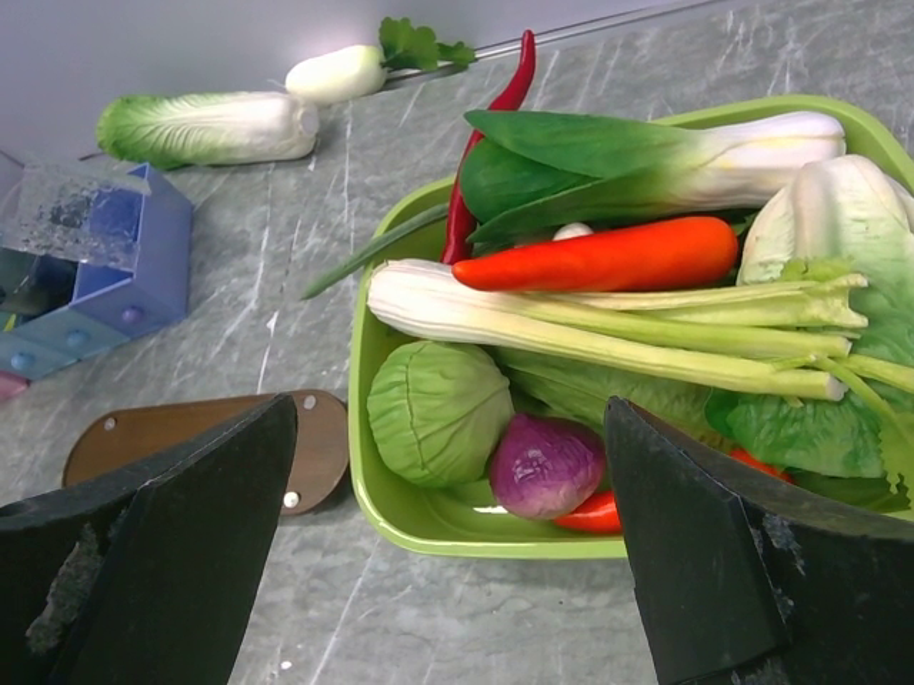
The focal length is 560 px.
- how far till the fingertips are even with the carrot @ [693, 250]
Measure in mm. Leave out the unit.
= 175
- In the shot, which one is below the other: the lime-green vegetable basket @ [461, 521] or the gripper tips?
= the lime-green vegetable basket @ [461, 521]
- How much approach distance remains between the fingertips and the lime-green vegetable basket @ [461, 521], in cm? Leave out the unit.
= 7.0
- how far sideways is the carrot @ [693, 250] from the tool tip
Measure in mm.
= right 139
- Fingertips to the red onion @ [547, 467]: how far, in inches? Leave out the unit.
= 7.5
